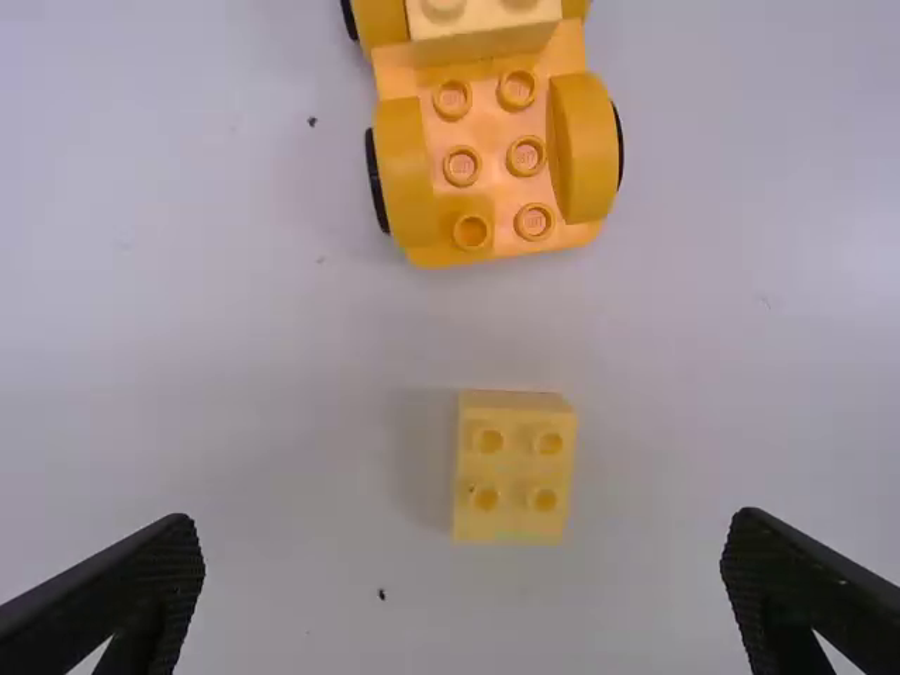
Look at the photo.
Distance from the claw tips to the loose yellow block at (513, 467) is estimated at 5.5 cm.
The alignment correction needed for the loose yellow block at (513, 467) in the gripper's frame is 1.3 cm to the right and 2.2 cm down.
